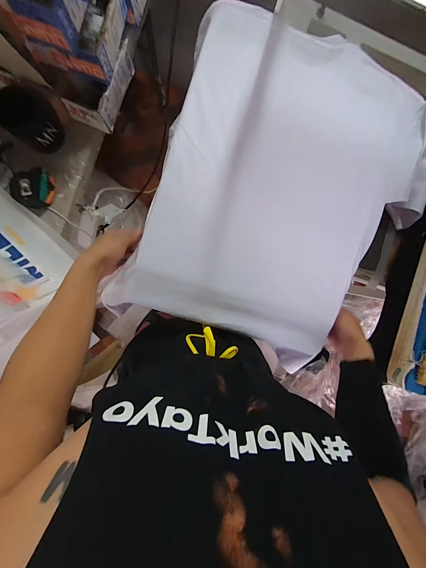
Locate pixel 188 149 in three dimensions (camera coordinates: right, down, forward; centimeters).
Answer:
(-4.2, -24.5, 45.1)

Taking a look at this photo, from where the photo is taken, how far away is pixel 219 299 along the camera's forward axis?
1.628 ft

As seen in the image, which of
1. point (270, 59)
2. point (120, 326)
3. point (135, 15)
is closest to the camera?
point (270, 59)

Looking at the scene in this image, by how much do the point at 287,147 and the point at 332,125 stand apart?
0.10 metres

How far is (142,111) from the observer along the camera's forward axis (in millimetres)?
1327

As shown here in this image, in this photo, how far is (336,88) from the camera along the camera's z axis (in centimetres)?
45.4

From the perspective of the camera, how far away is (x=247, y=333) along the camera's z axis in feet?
1.66

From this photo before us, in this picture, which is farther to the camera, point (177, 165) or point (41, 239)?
point (41, 239)

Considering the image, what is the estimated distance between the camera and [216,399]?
279 mm

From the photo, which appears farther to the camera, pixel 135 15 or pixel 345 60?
pixel 135 15

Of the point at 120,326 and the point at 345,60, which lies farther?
the point at 120,326

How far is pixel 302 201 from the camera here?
0.48 metres

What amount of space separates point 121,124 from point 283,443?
150.7cm

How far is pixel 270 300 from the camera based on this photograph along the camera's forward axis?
19.99 inches

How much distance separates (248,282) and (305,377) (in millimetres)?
1193

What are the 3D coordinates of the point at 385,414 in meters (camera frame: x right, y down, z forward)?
(0.290, 0.217, 0.427)

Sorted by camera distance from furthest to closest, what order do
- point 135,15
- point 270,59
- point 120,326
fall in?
point 120,326 > point 135,15 > point 270,59

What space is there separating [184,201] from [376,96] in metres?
0.44

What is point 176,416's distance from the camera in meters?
0.23

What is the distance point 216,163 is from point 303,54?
10.94 inches

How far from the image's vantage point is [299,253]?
0.50 metres

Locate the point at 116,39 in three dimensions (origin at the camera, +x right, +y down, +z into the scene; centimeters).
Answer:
(-17.8, -45.7, 46.1)

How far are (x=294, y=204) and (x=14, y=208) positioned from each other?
57.9 cm
